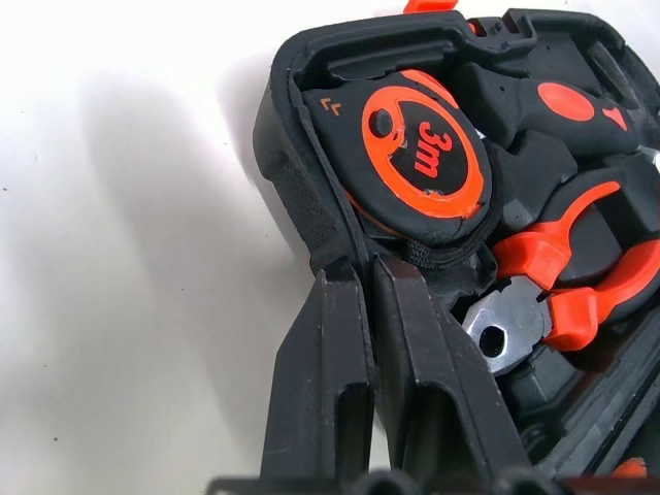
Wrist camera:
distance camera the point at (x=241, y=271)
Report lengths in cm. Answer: 11.8cm
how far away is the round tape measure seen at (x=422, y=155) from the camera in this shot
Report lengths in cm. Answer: 11.5cm
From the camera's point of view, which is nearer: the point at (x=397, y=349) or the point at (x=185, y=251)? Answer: The point at (x=397, y=349)
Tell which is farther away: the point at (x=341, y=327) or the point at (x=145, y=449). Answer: The point at (x=145, y=449)
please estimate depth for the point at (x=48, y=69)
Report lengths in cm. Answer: 11.5cm
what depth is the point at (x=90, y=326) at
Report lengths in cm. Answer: 10.1cm
